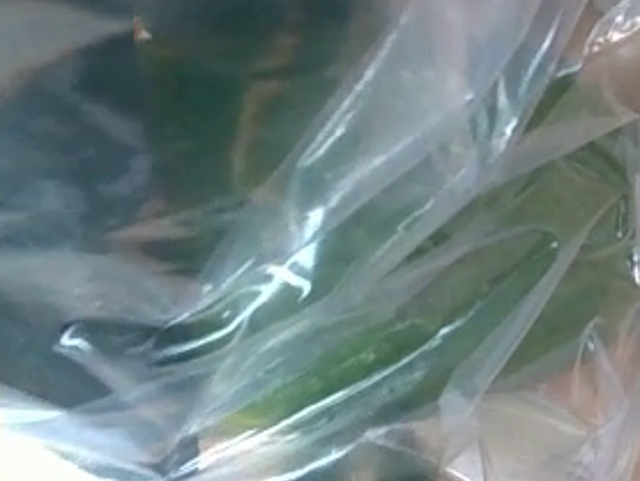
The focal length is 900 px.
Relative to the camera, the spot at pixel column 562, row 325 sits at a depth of 15.1 cm.
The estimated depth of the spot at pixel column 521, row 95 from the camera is 14.9 cm.
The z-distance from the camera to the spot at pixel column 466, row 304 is 13.2 cm.
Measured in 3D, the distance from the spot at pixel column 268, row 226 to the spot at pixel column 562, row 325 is 5.6 cm.
